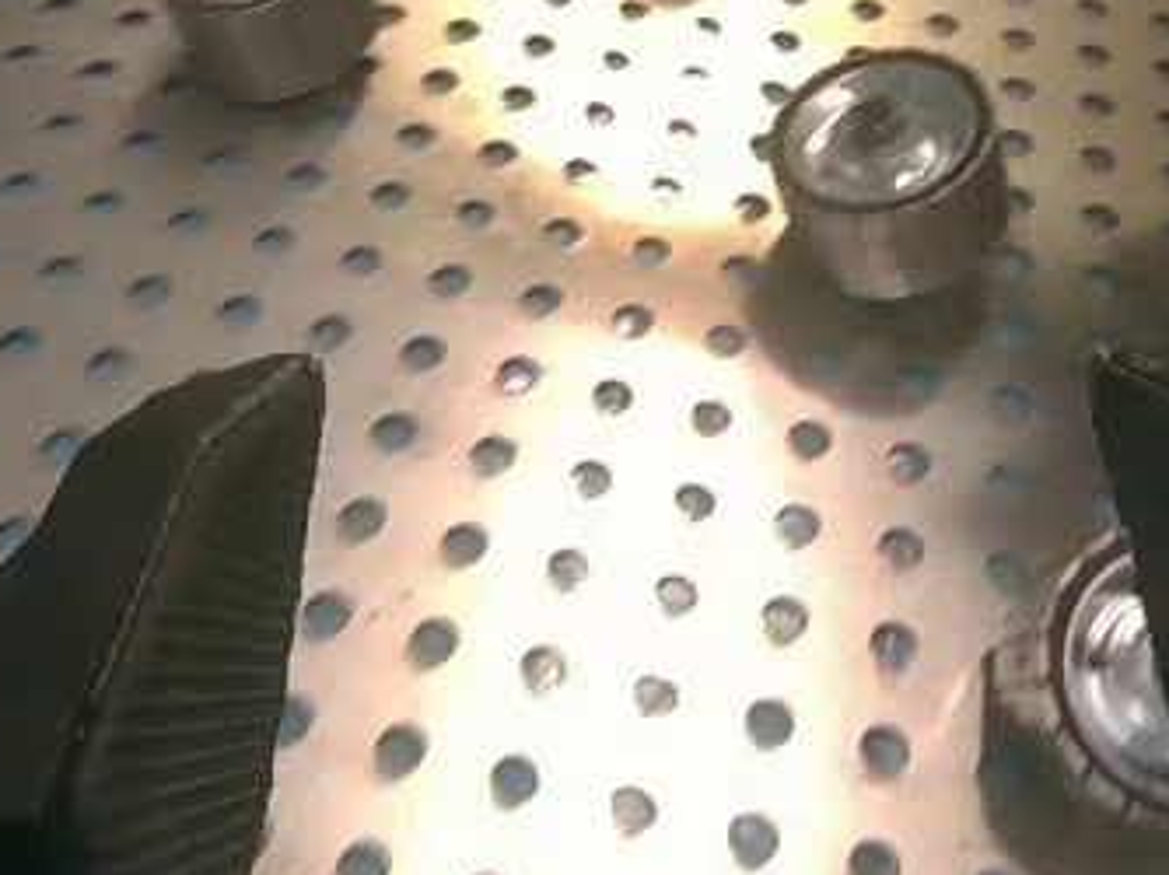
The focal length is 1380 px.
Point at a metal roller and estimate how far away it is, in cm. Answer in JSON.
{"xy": [883, 145], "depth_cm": 21.7}
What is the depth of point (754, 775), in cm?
17.4
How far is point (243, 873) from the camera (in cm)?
8.0
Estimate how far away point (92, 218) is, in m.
0.232
